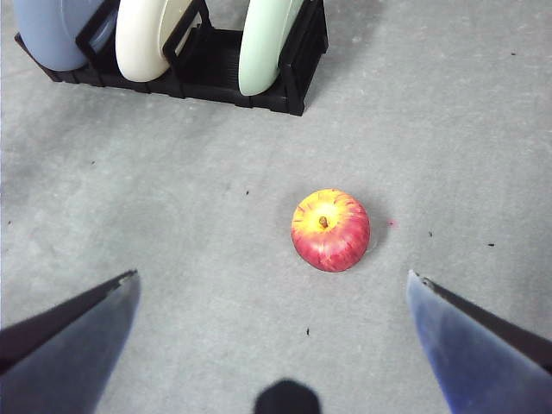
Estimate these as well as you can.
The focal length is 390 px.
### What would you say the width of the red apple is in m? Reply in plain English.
About 0.07 metres.

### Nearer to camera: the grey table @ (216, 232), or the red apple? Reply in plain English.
That's the red apple.

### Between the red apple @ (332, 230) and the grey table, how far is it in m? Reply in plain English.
Straight line: 0.15 metres.

